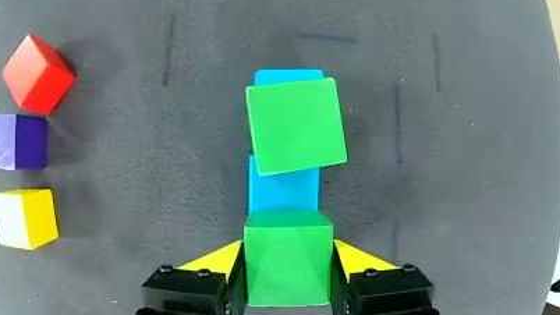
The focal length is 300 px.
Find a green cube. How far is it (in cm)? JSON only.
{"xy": [297, 134], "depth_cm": 9.5}
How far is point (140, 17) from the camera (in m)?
0.142
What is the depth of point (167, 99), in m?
0.143
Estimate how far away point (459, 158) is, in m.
0.171
